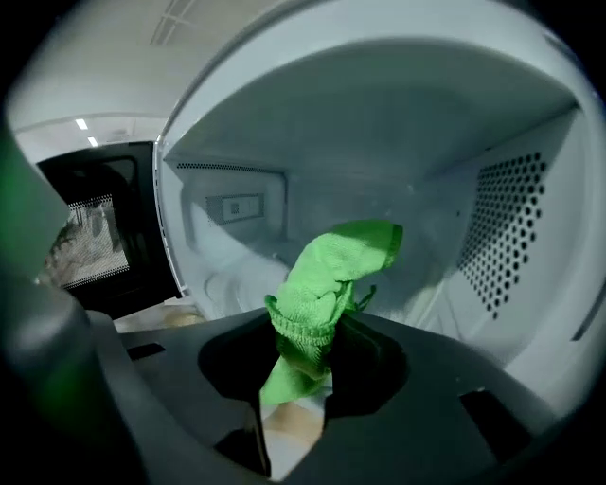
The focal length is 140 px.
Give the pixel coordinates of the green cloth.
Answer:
(327, 283)

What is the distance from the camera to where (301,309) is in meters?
0.090
